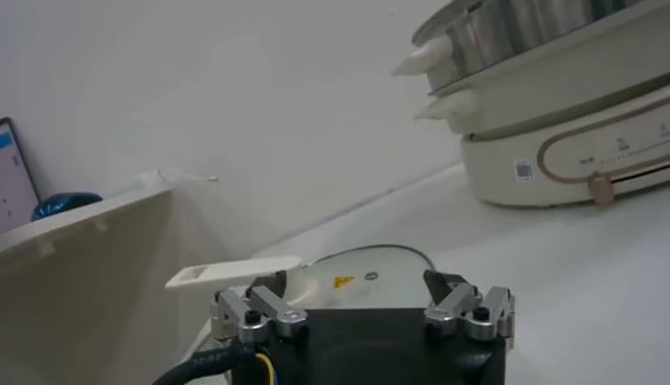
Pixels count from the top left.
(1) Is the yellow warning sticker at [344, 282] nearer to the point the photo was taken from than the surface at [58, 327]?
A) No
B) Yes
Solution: B
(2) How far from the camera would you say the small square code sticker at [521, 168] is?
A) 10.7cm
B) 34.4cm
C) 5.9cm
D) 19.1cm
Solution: B
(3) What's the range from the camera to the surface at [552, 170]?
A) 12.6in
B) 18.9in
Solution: A
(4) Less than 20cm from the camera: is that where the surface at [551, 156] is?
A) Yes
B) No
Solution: B
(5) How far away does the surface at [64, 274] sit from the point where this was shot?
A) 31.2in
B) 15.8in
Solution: A
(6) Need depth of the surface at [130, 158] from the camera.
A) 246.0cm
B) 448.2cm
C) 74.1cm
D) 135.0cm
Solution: C
